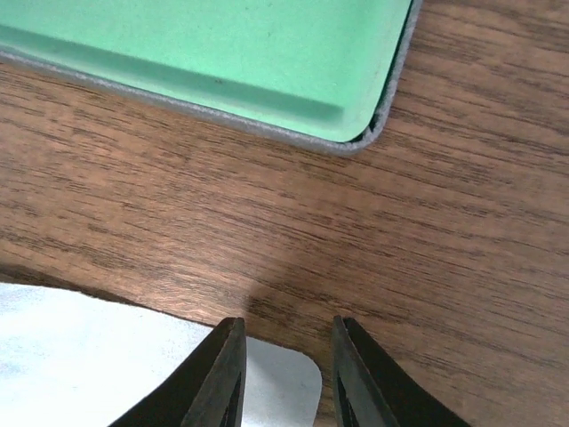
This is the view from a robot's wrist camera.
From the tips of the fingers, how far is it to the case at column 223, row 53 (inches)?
3.2
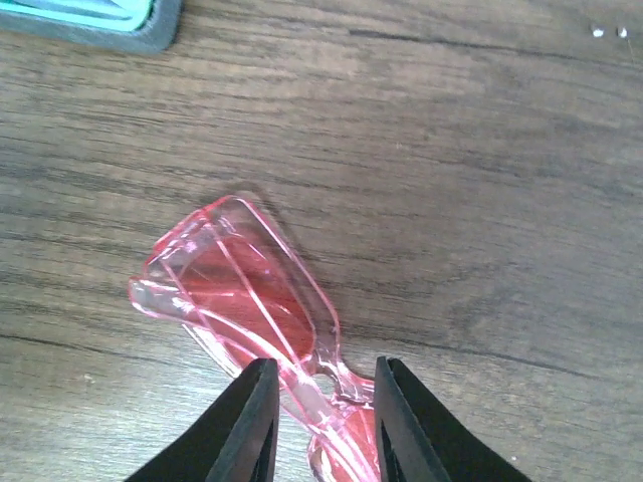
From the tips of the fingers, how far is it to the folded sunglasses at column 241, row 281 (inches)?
2.2
